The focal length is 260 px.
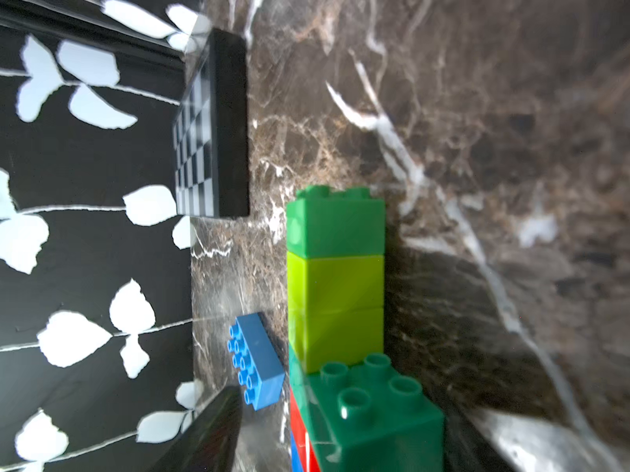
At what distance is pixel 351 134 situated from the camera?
126 millimetres

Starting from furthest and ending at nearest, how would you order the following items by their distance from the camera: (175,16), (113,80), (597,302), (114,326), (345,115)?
(114,326) > (113,80) > (175,16) > (345,115) > (597,302)

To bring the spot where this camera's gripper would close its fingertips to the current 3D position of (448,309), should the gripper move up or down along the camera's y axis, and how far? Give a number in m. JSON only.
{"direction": "up", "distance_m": 0.030}

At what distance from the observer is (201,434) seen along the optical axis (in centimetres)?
7.0

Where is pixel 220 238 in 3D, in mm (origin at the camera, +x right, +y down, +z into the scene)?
(-117, 3, 341)

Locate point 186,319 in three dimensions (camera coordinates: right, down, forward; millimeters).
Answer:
(-291, 178, 619)

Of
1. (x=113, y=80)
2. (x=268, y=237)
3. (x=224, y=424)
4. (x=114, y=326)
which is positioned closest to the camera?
(x=224, y=424)

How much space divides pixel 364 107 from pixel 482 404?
0.113m

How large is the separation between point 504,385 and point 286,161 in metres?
0.158

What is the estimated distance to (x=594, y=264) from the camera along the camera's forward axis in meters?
0.057

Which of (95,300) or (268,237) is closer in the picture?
(268,237)

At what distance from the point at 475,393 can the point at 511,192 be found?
0.059 metres

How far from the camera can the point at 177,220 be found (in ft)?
1.924

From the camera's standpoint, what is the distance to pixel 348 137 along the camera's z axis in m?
0.127

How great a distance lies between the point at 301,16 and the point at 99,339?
0.649 metres

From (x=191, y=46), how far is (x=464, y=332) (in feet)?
1.752

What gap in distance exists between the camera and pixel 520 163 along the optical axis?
0.068m

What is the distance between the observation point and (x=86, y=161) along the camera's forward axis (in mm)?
505

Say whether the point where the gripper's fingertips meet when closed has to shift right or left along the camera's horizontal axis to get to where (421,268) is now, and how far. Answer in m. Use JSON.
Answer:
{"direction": "right", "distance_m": 0.034}

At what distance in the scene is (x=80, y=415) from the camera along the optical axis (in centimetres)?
54.4

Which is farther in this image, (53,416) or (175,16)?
(53,416)

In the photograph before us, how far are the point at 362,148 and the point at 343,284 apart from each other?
61 millimetres

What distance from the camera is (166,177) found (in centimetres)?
56.8

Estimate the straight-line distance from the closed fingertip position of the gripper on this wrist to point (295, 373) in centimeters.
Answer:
1.4

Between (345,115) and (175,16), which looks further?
(175,16)

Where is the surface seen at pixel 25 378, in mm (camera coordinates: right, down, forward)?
(-518, 238, 498)

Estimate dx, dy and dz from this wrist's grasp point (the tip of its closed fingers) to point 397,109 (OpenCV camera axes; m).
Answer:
(0.026, -0.098, 0.009)
